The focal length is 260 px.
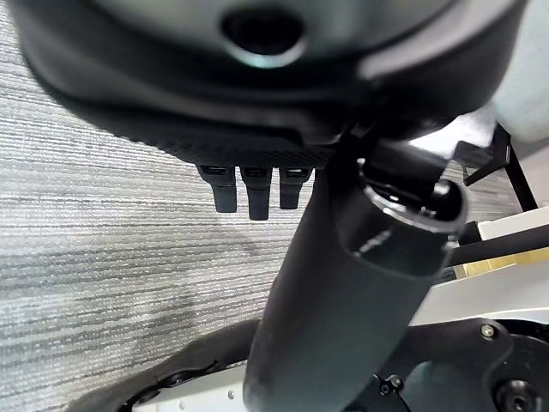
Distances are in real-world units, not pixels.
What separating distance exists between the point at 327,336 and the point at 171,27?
0.075 meters

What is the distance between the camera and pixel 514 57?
1.578 feet

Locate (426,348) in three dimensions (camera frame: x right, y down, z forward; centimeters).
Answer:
(5.8, 5.5, 10.9)

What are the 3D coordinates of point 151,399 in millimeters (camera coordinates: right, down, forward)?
(-84, 113, 160)

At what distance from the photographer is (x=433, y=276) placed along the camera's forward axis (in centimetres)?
6.1

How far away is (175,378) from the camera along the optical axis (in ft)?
0.579

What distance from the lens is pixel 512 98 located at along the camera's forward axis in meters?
0.557

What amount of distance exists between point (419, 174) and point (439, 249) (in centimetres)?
1.7

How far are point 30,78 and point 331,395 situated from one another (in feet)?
1.045

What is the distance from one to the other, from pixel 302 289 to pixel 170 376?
16.3 centimetres

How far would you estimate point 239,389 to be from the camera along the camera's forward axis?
139mm

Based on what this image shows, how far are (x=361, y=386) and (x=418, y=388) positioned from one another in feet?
0.146

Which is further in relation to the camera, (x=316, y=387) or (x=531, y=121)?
(x=531, y=121)

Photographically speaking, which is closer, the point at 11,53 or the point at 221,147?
the point at 221,147

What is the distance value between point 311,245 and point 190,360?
0.610 ft

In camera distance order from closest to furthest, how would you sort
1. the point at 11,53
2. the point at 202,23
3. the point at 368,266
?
the point at 202,23, the point at 368,266, the point at 11,53

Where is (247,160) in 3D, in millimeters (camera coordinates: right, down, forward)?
(-12, -16, 76)

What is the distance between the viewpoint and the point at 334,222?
62 millimetres

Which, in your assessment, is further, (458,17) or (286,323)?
(286,323)

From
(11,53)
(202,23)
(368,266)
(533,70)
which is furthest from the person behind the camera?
(533,70)

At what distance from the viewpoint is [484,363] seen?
0.098 meters

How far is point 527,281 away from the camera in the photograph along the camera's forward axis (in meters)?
0.108

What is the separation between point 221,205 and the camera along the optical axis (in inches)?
6.63
